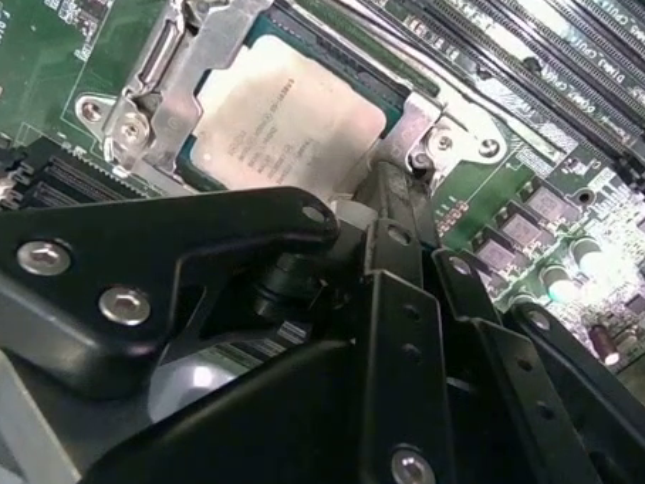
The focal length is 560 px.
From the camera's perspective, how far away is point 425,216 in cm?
14.2

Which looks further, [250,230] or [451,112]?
[451,112]

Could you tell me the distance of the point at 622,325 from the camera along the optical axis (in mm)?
179

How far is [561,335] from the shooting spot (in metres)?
0.114

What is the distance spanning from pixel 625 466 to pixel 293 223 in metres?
0.071

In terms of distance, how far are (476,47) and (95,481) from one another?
0.124 metres

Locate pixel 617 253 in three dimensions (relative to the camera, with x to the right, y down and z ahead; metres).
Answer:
(0.090, 0.003, 0.165)

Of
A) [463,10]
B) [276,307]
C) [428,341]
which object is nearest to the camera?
[428,341]

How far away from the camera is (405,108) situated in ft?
0.467

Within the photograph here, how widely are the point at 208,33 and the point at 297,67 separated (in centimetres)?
2.3

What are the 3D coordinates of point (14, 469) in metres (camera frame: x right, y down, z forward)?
(-0.041, 0.031, 0.078)

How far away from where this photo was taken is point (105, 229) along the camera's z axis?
82 mm

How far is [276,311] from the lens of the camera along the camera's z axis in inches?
4.30

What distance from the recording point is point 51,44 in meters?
0.151

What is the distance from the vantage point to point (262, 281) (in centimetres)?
10.7

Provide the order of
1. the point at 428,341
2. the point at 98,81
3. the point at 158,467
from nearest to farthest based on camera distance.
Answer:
the point at 158,467
the point at 428,341
the point at 98,81

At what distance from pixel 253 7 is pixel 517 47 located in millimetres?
66

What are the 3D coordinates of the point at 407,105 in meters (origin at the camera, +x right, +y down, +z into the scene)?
(0.022, -0.035, 0.142)

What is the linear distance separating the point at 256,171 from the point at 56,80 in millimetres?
60

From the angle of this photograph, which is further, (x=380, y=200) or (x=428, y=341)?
(x=380, y=200)

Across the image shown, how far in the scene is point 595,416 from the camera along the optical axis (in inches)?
3.87

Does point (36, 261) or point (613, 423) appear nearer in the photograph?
point (36, 261)

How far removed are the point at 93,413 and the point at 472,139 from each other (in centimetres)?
11.5
